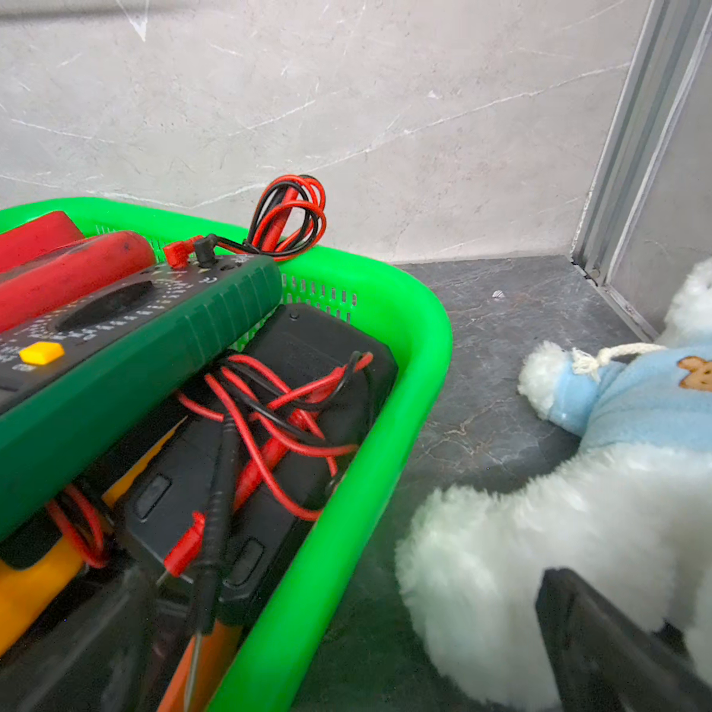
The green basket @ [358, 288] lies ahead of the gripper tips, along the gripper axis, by 163 millimetres.
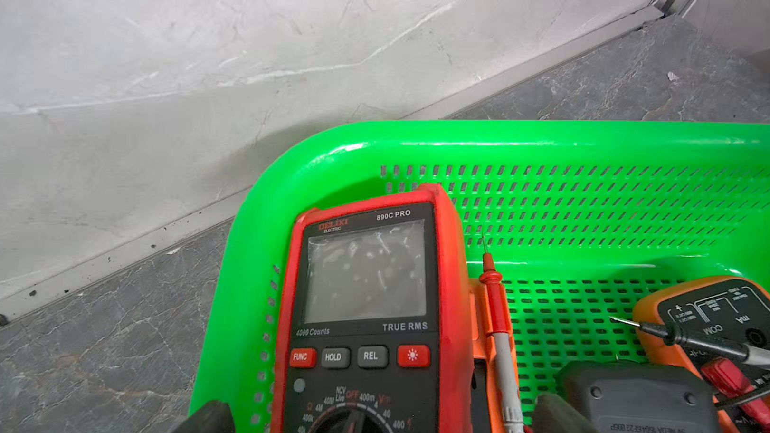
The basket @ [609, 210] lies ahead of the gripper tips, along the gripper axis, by 121 millimetres.
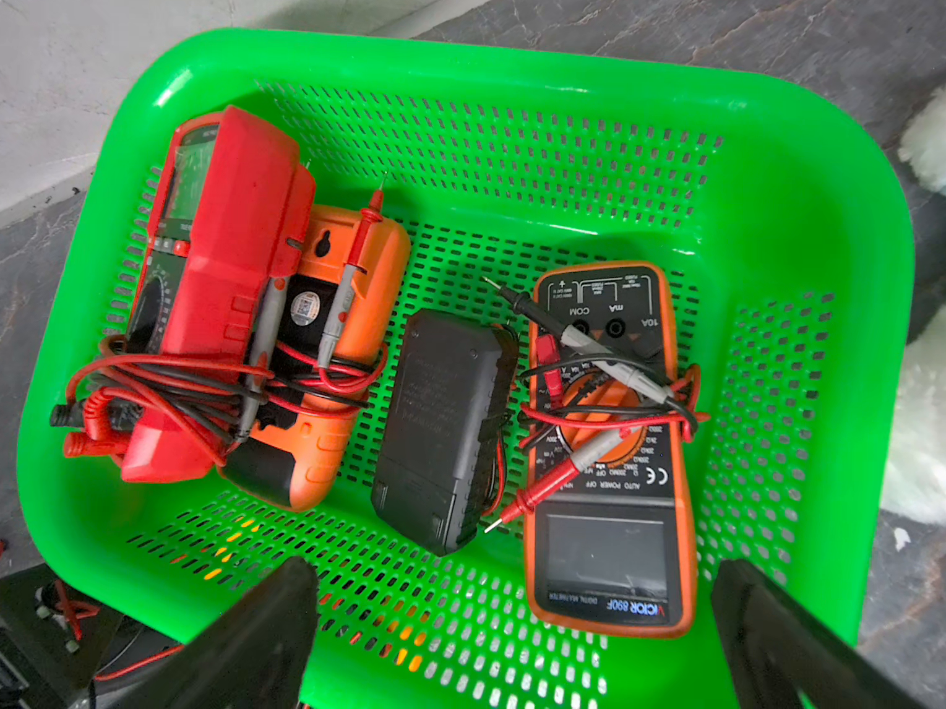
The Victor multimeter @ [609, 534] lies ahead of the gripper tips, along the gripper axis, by 76 millimetres.
